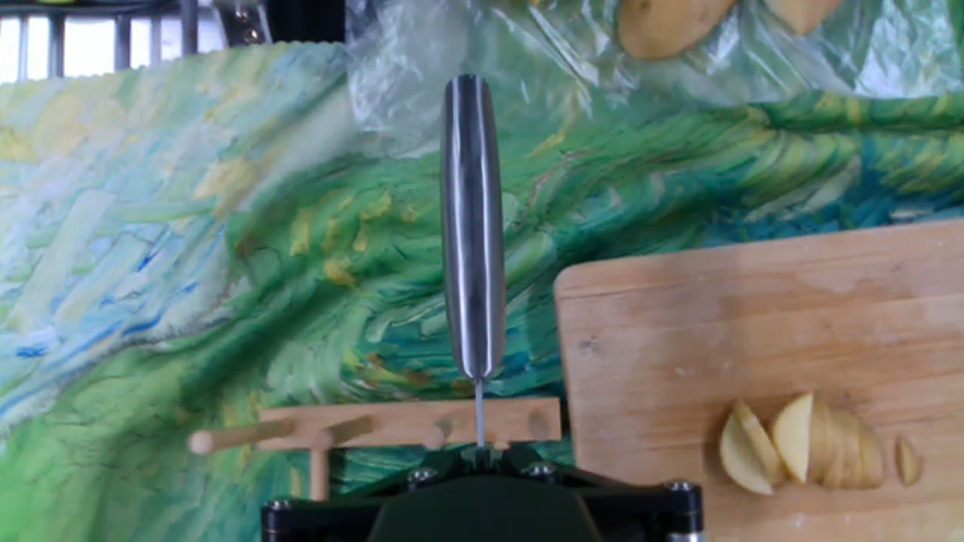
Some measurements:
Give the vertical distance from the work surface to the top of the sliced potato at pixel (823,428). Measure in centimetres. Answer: About 2.7 cm.
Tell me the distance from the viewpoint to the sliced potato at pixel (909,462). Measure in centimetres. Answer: About 33.9 cm.
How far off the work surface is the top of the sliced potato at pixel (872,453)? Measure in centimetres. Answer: About 2.1 cm.
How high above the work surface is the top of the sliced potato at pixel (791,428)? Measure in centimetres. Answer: About 2.9 cm.
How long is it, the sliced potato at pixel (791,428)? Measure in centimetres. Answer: About 3.5 cm.
